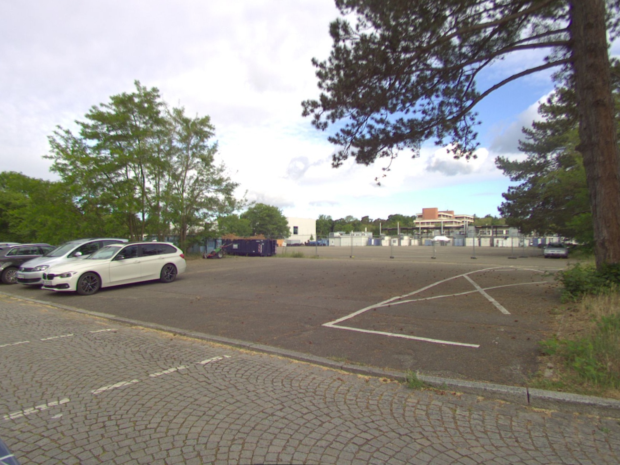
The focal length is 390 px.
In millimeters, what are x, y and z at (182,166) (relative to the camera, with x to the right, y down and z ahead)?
(-9101, -4547, 26975)

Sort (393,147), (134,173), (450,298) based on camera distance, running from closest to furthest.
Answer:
(450,298), (393,147), (134,173)

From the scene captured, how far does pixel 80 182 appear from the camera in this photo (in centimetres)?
2116

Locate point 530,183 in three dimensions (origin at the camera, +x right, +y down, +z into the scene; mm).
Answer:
(21561, -4699, 39834)

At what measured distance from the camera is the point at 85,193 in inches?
787

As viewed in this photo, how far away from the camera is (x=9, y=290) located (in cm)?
1243

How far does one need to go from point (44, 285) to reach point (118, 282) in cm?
195

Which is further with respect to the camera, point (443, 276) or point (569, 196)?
point (569, 196)

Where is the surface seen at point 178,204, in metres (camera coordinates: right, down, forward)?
(-7.56, -1.59, 21.68)

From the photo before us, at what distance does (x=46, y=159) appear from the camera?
18.1 m

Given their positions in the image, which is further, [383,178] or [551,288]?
[383,178]

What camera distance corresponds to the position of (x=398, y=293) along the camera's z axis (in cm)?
1046

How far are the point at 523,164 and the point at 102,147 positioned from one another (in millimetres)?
42039

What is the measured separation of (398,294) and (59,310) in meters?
8.44

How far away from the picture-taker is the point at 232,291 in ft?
36.4

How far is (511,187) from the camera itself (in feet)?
151

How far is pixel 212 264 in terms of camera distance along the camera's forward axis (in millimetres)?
21739

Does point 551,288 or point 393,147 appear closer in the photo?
point 551,288

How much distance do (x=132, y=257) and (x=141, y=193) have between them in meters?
11.7

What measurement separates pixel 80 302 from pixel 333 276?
27.1ft

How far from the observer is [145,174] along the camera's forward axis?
884 inches

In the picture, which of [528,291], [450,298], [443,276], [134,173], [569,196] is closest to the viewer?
[450,298]

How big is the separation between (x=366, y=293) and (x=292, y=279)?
3.73m
